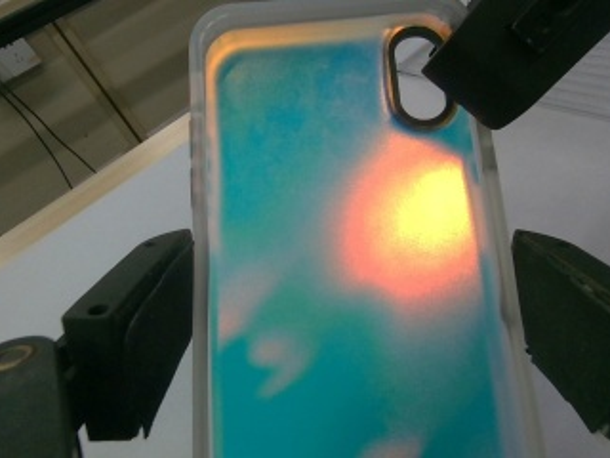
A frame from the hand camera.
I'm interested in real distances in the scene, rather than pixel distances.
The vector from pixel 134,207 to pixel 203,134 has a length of 10in.
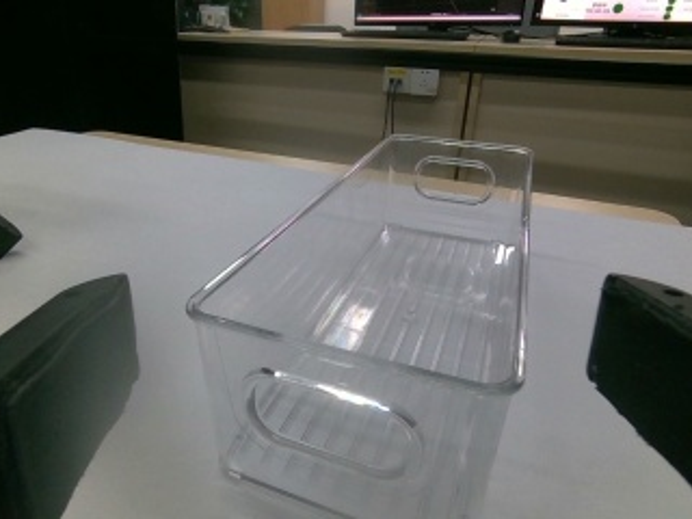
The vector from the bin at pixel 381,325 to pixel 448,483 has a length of 5in.
